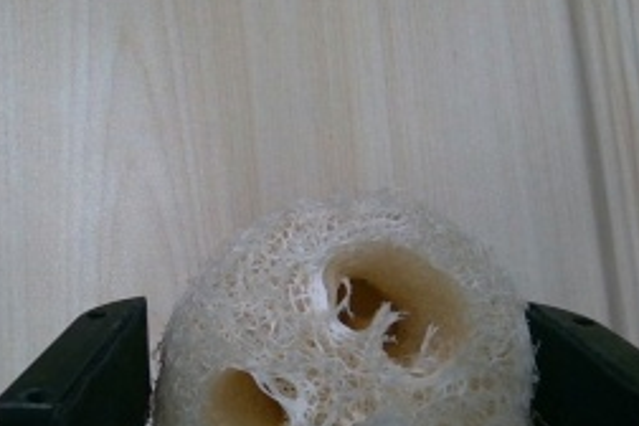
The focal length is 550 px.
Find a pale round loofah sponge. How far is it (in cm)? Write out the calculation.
Position in the image: (341, 399)
Edges: (163, 358), (529, 413)
Span in pixels = sqrt((529 - 163)^2 + (413 - 358)^2) = 370 px
Physical span: about 5.7 cm
Depth = focal length * physical span / span in pixels = 550 * 5.7 / 370 = 8.5 cm
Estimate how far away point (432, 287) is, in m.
0.083
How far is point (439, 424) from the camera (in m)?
0.078
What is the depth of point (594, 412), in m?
0.074
